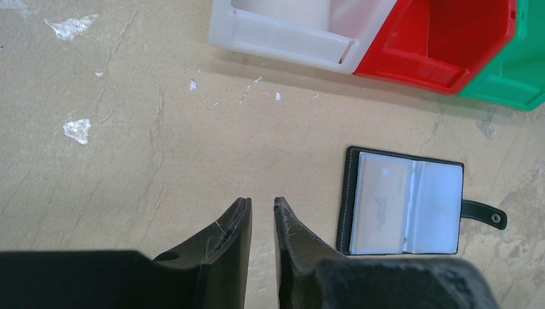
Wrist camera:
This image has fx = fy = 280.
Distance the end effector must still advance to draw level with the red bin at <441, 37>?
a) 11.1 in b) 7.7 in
b)
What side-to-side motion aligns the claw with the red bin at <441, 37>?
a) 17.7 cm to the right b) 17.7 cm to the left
a)
